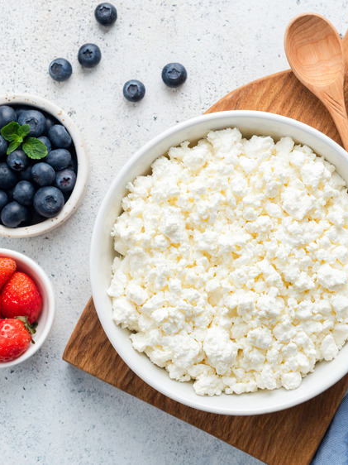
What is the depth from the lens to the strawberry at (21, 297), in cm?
72.1
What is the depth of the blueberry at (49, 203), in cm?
71.9
